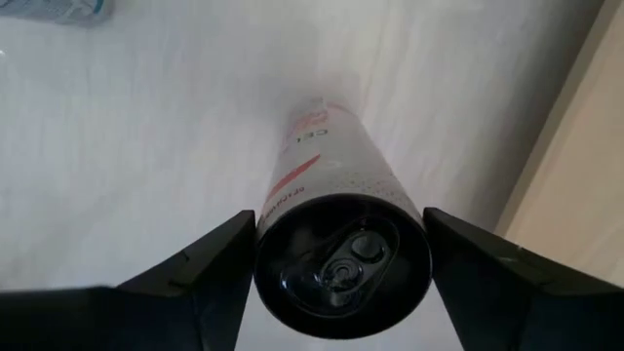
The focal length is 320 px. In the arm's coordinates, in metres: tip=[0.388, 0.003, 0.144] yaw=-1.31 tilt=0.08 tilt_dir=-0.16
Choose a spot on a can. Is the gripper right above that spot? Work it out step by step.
Can: pixel (343, 268)
Going straight down, the gripper lands at: (342, 228)
Gap right in the image ≈ -0.001 m
Gap up in the image ≈ -0.005 m
Image right, in the arm's axes = (cos(yaw), sin(yaw)) = (cos(-1.31), sin(-1.31)) = (0.258, -0.966)
Image up, in the arm's axes = (-sin(yaw), cos(yaw)) = (0.966, 0.258)
Move = gap right × image right + gap up × image up = -0.001 × (0.258, -0.966) + (-0.005) × (0.966, 0.258) = (-0.005, 0.000) m
Goal = tip + move = (0.388, 0.003) + (-0.005, 0.000) = (0.383, 0.003) m
Length of the move = √((-0.005)² + 0.000²) = 0.005 m
Lined up (within 0.02 m)? 0.005 < 0.02, so yes
